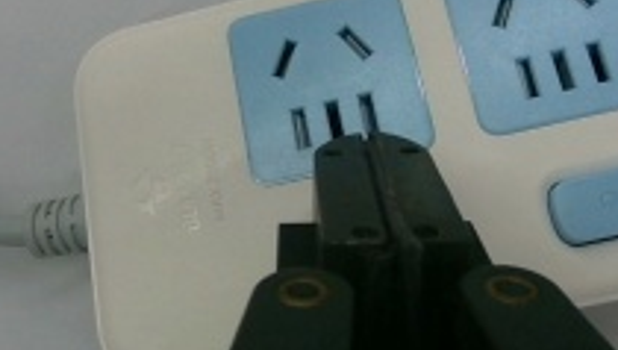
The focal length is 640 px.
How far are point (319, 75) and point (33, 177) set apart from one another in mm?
80

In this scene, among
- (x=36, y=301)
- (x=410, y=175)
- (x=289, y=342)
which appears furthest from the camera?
(x=36, y=301)

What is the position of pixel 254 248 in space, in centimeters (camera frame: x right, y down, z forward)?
(-1.0, 1.3, 11.5)

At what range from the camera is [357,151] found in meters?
0.10

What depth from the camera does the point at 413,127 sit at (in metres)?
0.12

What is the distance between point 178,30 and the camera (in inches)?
4.97

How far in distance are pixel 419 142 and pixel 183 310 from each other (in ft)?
0.17

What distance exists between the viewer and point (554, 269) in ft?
0.35

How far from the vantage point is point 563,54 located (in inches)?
4.47

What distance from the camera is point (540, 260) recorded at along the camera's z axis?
108mm

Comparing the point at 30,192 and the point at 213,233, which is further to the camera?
the point at 30,192

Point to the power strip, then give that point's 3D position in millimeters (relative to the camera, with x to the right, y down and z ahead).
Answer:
[178,86], at (-25, -17, 124)

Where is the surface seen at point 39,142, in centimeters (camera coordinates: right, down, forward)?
(-6.7, -0.8, 15.7)

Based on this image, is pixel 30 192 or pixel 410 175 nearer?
pixel 410 175

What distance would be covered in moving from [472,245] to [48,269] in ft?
0.36

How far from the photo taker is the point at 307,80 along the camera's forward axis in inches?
4.71

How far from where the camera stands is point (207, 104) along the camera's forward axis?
0.400ft
